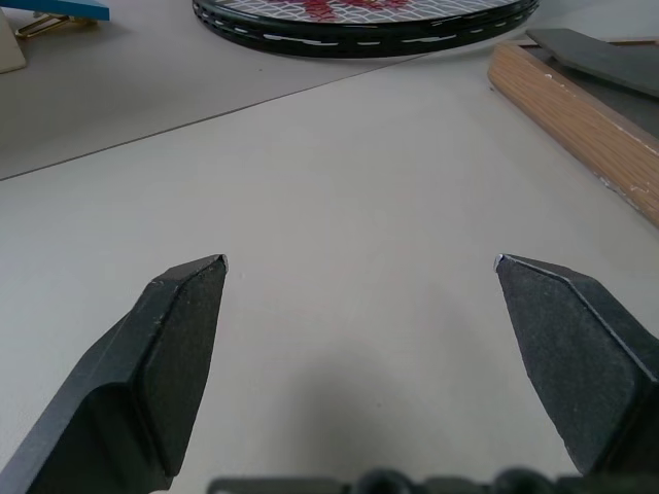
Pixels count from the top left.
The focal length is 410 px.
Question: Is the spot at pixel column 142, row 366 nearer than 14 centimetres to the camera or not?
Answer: Yes

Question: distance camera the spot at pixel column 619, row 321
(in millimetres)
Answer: 65 millimetres

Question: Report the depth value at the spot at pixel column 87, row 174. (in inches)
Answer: 7.2 inches

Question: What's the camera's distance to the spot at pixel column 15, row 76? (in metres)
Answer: 0.243 metres

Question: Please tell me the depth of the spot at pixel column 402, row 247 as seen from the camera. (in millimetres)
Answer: 155 millimetres

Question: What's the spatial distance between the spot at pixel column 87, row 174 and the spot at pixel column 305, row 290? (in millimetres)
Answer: 120 millimetres

